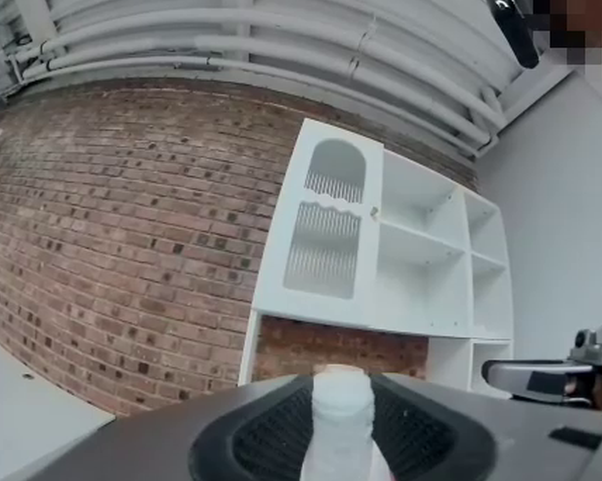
[request] Which is closer to the camera if you compare pixel 438,93 and pixel 484,106?
[reply] Pixel 484,106
[request] Which is closer to the camera if you compare pixel 355,196 and pixel 466,168?
[reply] Pixel 355,196
[request] Which is closer to the camera if you compare pixel 199,94 and pixel 335,281?
[reply] Pixel 335,281
[request] For this image, determine the depth of pixel 280,297.
[reply] 49.2 centimeters
[request] How distant is pixel 438,93 from pixel 484,106?
[reply] 30.0 centimeters
[request] Pixel 199,94 from pixel 280,297, distance?
[reply] 136.1 centimeters
